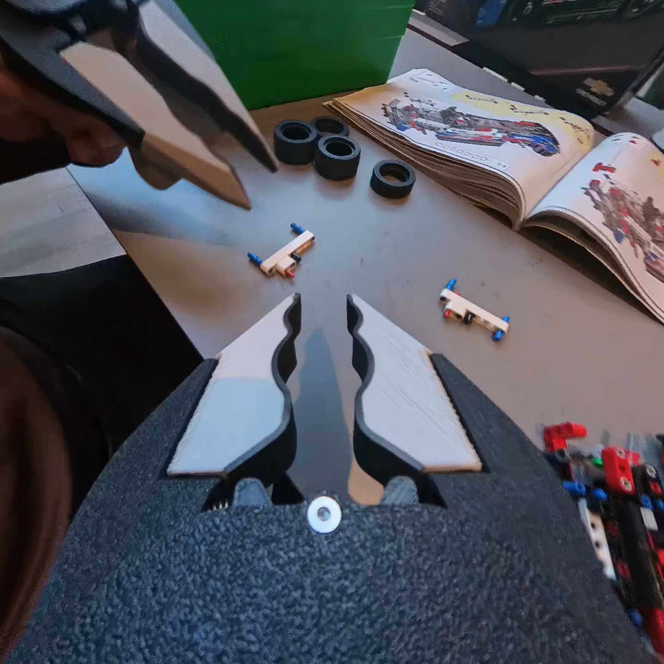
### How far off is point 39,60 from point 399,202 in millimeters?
~251mm

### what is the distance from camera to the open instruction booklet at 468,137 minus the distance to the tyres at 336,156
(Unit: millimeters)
by 41mm

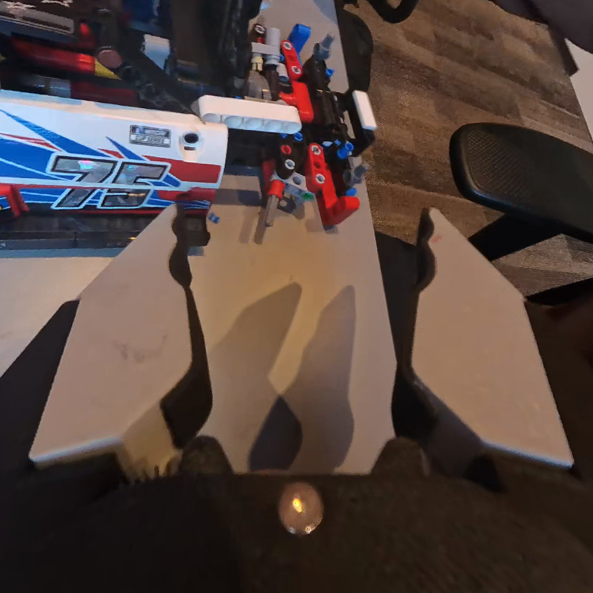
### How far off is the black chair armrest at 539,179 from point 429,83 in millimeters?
~1491mm

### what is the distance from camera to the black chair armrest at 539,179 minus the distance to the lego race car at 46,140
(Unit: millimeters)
by 192mm

